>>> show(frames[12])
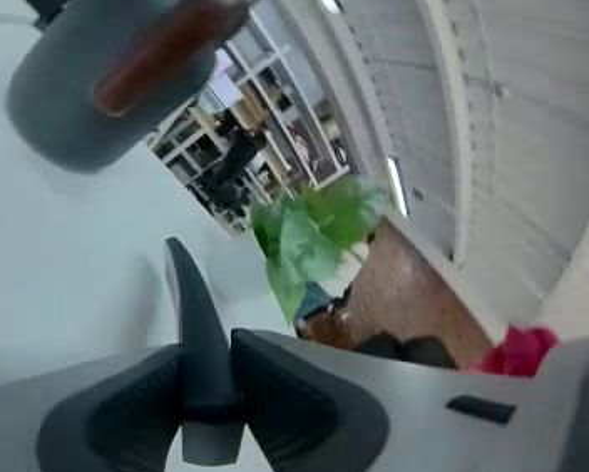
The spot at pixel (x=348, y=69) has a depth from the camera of 3.32m.
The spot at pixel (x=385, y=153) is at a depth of 4.24m.
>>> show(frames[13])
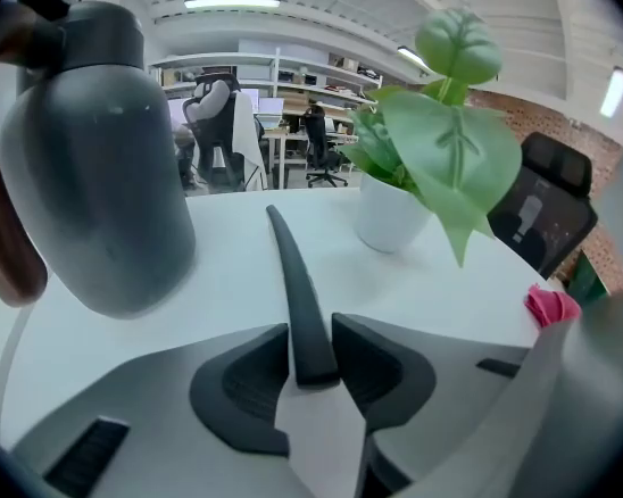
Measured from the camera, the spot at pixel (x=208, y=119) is 0.81m away.
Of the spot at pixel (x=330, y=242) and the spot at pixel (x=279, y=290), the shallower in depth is the spot at pixel (x=279, y=290).
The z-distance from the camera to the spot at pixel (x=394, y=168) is 0.15m.
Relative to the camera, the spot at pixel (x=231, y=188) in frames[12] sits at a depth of 2.46m.
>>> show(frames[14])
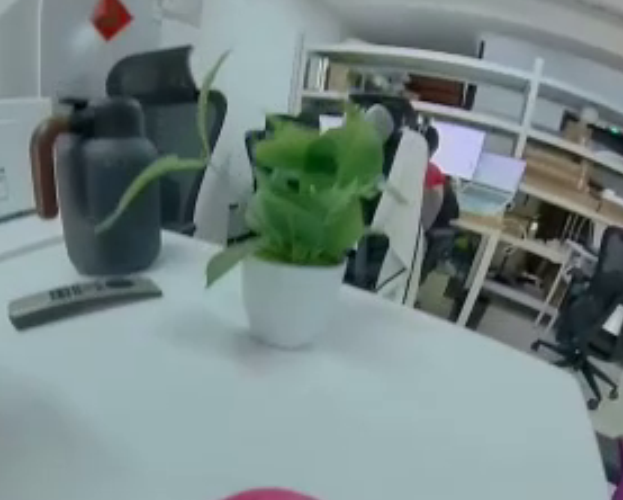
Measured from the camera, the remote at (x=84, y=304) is 0.31m away.
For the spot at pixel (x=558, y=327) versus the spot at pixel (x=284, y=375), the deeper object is the spot at pixel (x=558, y=327).
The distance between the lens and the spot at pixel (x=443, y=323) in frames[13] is 0.14m.
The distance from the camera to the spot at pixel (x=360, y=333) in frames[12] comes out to 4.19m.
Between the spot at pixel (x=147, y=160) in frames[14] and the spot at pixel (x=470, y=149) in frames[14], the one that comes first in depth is the spot at pixel (x=147, y=160) in frames[14].
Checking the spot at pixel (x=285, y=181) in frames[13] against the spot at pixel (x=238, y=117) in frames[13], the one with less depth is the spot at pixel (x=238, y=117) in frames[13].
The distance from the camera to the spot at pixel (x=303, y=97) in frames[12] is 3.05m.
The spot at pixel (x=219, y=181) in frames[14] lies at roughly 2.60m from the camera.
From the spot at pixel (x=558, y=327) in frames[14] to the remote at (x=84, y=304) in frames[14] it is 2.34m.
